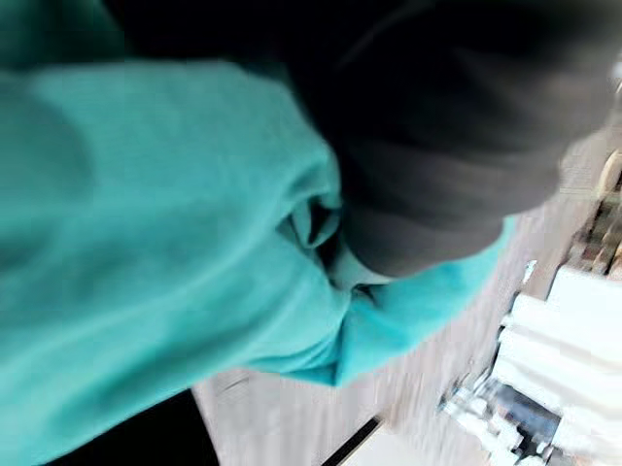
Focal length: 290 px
### The spot at pixel <203, 367> is how far from the camera?
1. 51 millimeters 2. 132 millimeters 3. 32 millimeters 4. 82 millimeters
4.

### The spot at pixel <308, 135> is how far from the camera?
1. 37 millimeters 2. 79 millimeters 3. 169 millimeters
2.

### The spot at pixel <264, 292> is how far from the camera?
1. 136 millimeters 2. 82 millimeters 3. 224 millimeters 4. 50 millimeters
2.

### The spot at pixel <232, 277> is how far from the camera?
1. 38 millimeters 2. 79 millimeters
2.

### The spot at pixel <570, 117> is how far from the camera?
1. 35 millimeters 2. 67 millimeters
2.

### The spot at pixel <259, 93> is how far from the camera?
1. 72 millimeters 2. 36 millimeters
1.

### Estimate depth: the spot at pixel <306, 141>.
1. 164 millimeters 2. 79 millimeters
2.

